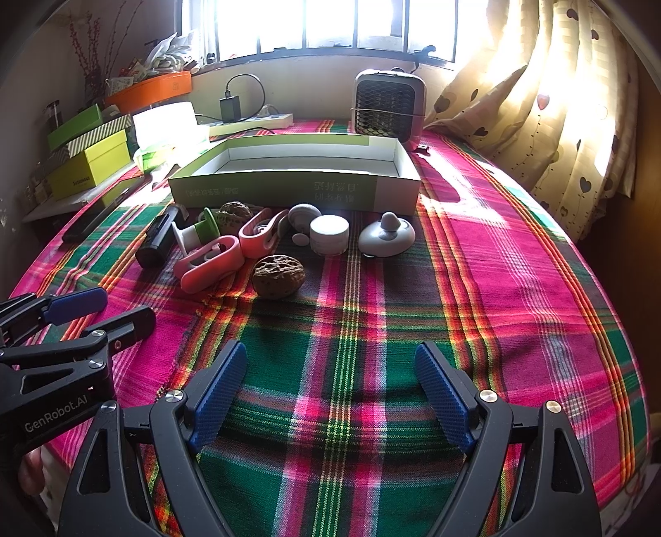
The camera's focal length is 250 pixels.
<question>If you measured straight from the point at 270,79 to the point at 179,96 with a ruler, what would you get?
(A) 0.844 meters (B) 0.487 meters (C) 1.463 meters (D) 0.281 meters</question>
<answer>D</answer>
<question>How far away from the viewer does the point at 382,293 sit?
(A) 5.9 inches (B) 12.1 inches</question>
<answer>A</answer>
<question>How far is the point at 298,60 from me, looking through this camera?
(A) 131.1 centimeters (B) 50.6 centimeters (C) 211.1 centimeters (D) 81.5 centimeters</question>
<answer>B</answer>
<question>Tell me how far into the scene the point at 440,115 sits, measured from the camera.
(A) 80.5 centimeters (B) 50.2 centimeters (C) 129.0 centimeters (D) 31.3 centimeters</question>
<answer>B</answer>
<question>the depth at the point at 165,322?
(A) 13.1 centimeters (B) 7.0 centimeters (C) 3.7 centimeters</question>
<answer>A</answer>
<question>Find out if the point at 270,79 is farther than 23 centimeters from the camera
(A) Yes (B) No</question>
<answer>A</answer>
